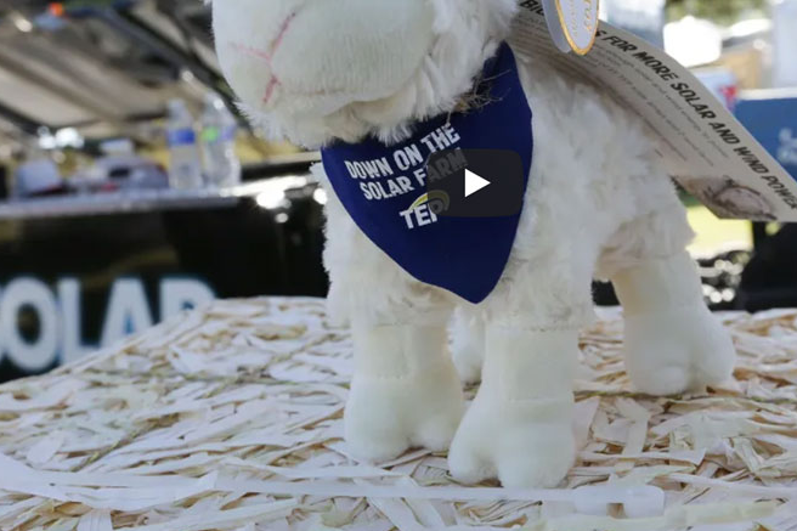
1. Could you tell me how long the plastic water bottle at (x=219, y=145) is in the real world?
19 centimeters.
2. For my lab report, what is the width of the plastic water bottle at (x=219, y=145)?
7 centimeters.
